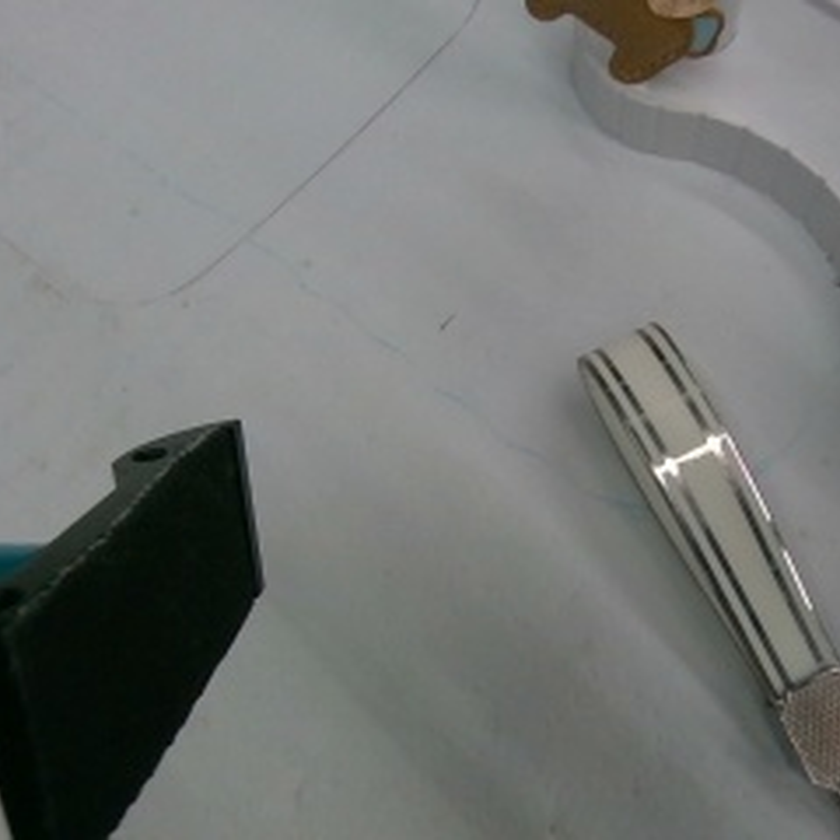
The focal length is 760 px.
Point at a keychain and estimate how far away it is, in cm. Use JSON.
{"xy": [659, 414], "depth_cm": 14.1}
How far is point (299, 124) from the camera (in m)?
0.20
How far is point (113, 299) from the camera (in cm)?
18.1
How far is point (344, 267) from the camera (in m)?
0.18
